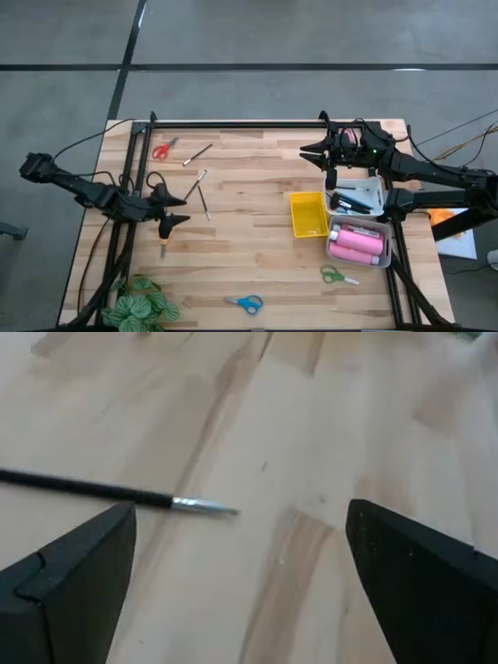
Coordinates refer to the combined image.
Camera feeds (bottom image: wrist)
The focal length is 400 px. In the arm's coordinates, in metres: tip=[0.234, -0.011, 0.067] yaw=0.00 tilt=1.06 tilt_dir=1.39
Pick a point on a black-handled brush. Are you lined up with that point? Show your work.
Black-handled brush: pixel (76, 488)
Going straight down, the gripper lands at: (173, 606)
Offset right in the picture ≈ -0.050 m
Offset up in the picture ≈ 0.048 m
Picture right, in the arm's axes = (cos(yaw), sin(yaw)) = (cos(0.00), sin(0.00)) = (1.000, 0.000)
Picture up, in the arm's axes = (-sin(yaw), cos(yaw)) = (0.000, 1.000)
Move = offset right × picture right + offset up × picture up = -0.050 × (1.000, 0.000) + 0.048 × (0.000, 1.000) = (-0.050, 0.048) m
New position = tip + move = (0.234, -0.011) + (-0.050, 0.048) = (0.184, 0.037) m
Length of the move = √((-0.050)² + 0.048²) = 0.069 m
Lined up (within 0.02 m)? 0.069 ≥ 0.02, so no
